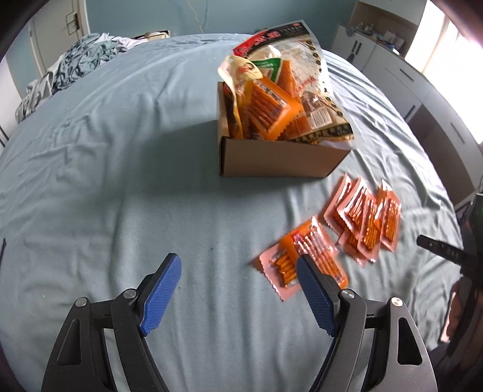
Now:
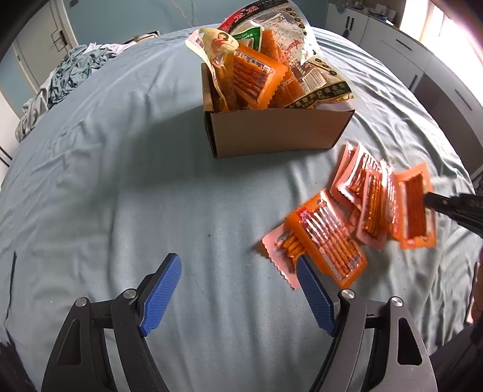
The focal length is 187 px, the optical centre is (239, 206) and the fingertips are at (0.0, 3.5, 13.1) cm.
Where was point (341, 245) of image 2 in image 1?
[326, 265]
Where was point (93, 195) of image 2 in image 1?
[97, 195]
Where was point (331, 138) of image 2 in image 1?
[327, 169]
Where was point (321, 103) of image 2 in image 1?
[324, 140]
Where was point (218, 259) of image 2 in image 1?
[219, 270]
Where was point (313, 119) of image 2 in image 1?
[315, 153]
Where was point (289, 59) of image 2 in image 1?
[302, 94]
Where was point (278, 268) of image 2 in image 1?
[271, 282]
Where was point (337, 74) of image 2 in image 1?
[343, 115]
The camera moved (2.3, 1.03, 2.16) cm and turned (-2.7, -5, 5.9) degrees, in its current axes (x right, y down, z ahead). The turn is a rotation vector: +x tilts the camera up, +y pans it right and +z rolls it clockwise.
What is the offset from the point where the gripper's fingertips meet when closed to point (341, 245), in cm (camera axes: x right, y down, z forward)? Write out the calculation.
Same point in image 1: (326, 265)
Lens distortion: significant, but it mostly cancels in the depth
Without the rotation = (326, 265) rotated by (2.7, 5, -5.9) degrees = (351, 248)
Parallax in x = 351 - 341 = 10 px
Pixels from centre = 351 - 239 = 112 px
Depth = (focal length * move right - pixels from centre * move ahead) / parallax = (187 * 2.3 - 112 * 2.16) / 10 = (430.1 - 241.92) / 10 = 188.18 / 10 = 18.8 cm
Right of the camera ~ 11.6 cm
Down from the camera ~ 4.5 cm
Offset = (right, down, depth) - fingertips = (11.6, 4.5, 18.8) - (0.0, 3.5, 13.1) = (11.6, 1.0, 5.7) cm
Is that point where the fingertips would close? no
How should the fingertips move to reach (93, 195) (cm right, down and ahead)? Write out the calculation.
Same point in image 1: (97, 195)
Lens distortion: too large to triangulate
Depth by eye ~ 21.2 cm
Right of the camera ~ -21.4 cm
Down from the camera ~ -1.6 cm
Offset = (right, down, depth) - fingertips = (-21.4, -1.6, 21.2) - (0.0, 3.5, 13.1) = (-21.4, -5.1, 8.1) cm
Is that point where the fingertips would close? no
